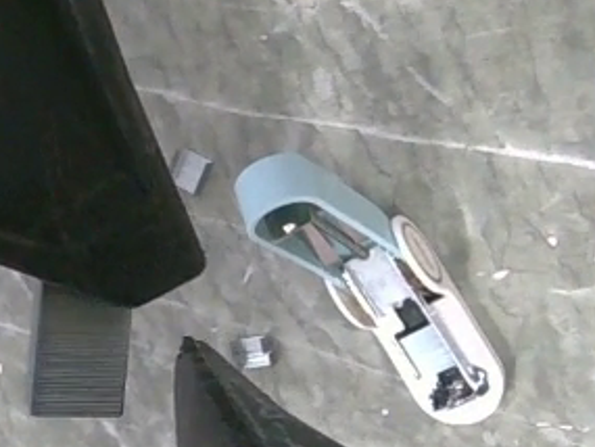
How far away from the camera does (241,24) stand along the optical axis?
0.311 meters

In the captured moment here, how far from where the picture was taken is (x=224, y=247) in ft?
1.059

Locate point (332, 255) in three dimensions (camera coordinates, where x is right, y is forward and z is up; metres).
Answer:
(0.009, 0.278, -0.010)

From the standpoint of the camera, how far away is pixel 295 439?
101 mm

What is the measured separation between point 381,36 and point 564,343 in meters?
0.108

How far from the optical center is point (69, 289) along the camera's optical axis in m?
0.110

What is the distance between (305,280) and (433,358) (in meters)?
0.051

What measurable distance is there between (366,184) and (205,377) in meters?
0.189

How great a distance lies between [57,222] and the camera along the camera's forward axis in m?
0.106

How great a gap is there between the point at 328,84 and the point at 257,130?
0.028 metres

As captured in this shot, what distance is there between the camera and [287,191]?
0.240m

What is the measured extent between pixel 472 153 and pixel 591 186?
3.3cm

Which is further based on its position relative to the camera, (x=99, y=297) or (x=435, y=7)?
(x=435, y=7)

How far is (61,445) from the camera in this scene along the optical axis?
0.355m

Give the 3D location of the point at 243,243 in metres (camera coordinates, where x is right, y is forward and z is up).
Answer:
(-0.020, 0.321, -0.007)

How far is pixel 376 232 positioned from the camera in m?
0.271

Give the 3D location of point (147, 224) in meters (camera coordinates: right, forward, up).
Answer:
(-0.019, 0.111, 0.000)

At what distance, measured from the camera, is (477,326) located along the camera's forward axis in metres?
0.294

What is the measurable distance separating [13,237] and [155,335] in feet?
0.772
